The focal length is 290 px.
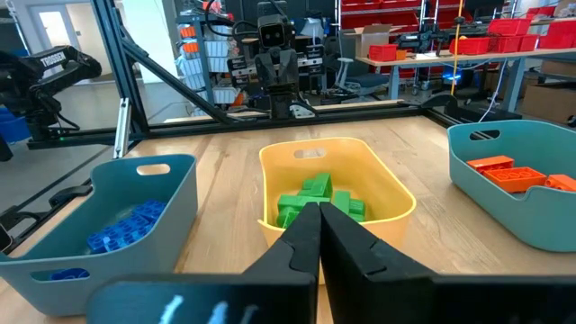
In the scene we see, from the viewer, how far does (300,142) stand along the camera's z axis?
411 millimetres

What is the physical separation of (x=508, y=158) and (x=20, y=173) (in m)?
3.72

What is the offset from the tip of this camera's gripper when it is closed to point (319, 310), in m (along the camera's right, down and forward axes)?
(0.017, 0.111, 0.146)

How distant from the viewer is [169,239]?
28.9 cm

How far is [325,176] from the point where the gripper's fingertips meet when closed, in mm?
288

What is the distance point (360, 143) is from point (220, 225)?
0.22 metres

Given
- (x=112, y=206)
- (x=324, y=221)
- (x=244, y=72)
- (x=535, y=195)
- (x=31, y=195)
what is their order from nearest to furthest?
(x=324, y=221) < (x=535, y=195) < (x=112, y=206) < (x=244, y=72) < (x=31, y=195)

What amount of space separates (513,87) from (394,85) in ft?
3.83

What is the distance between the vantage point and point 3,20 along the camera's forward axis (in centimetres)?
322.8

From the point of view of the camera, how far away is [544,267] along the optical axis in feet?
0.92

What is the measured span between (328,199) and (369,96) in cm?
359.2

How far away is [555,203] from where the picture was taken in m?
0.26

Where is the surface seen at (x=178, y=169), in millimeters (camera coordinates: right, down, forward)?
(-153, 9, 401)

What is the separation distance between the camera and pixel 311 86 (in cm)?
447.8

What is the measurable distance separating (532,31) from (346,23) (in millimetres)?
2032

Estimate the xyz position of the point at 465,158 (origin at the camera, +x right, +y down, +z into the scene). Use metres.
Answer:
(0.265, -0.006, 0.432)

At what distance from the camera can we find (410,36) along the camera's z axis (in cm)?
258.4

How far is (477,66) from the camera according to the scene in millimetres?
3568

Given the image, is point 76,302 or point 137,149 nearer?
point 76,302

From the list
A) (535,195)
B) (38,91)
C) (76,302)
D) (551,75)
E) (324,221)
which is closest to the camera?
(324,221)

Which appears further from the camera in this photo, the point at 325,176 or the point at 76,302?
the point at 325,176

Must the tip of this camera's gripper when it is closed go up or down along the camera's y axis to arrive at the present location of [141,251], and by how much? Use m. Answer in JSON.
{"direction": "down", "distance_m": 0.055}

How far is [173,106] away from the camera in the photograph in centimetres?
413.7

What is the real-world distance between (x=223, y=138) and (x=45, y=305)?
1.583 ft

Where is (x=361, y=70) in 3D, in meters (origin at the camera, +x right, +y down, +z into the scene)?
(0.888, -1.138, 3.561)

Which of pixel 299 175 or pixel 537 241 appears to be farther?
pixel 299 175

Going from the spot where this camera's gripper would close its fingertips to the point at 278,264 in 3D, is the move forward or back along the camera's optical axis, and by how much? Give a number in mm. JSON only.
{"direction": "back", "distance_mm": 48}
